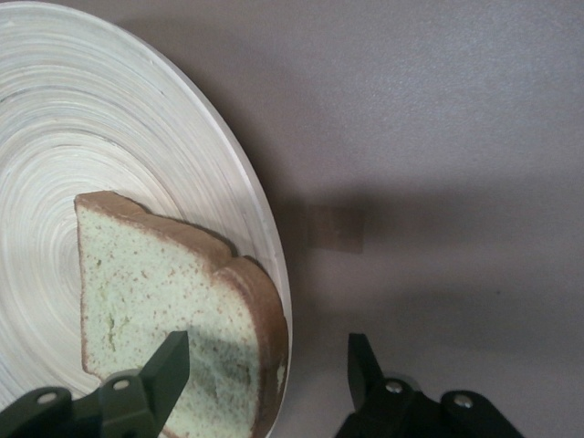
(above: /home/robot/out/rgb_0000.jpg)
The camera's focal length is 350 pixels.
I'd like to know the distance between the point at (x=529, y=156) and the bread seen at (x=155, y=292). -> roughly 17.9 centimetres
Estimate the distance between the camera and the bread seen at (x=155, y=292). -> Close to 17.1 centimetres.
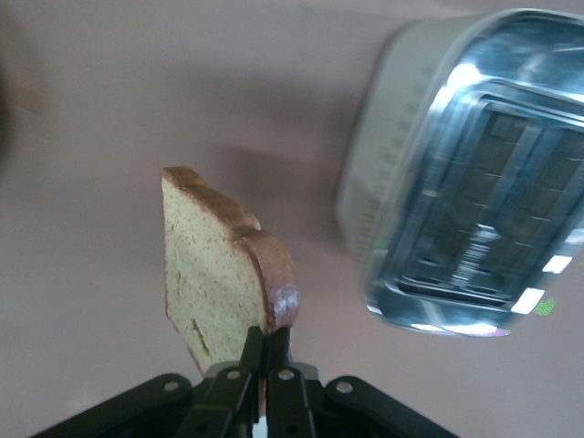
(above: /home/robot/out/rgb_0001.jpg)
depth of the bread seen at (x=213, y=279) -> 18.3 centimetres, roughly.
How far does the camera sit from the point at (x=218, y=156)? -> The camera is 41.7 centimetres from the point at (x=218, y=156).
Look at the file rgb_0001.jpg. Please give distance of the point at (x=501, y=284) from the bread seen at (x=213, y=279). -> About 24.7 centimetres apart.
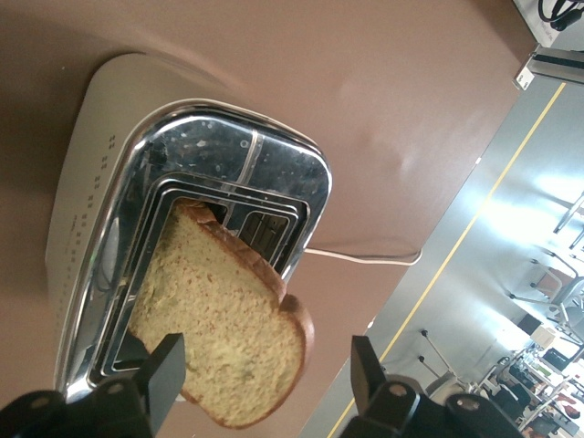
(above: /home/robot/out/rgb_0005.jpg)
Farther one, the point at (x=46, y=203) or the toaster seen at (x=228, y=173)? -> It would be the point at (x=46, y=203).
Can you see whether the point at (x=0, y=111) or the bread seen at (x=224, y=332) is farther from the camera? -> The point at (x=0, y=111) is more distant.
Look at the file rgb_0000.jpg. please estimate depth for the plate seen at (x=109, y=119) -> 19.0 centimetres, roughly.
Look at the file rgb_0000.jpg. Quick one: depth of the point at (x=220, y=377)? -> That's 15.3 centimetres.
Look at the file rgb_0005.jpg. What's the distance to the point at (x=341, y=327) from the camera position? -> It's about 77.6 centimetres away.
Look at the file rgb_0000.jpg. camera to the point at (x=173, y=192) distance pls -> It's roughly 18.6 centimetres from the lens.
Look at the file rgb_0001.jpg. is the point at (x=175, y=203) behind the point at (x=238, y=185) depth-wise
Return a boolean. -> False
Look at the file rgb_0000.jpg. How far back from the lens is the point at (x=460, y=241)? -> The camera is 16.2 centimetres from the point at (x=460, y=241).
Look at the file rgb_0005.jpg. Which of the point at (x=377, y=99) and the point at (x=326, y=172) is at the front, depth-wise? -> It's the point at (x=326, y=172).
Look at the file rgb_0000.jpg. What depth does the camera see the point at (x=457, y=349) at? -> The depth is 17.1 centimetres.
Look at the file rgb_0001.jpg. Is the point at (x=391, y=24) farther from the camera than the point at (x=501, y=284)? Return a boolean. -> True
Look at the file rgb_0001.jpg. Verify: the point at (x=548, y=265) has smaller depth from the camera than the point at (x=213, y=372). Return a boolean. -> False
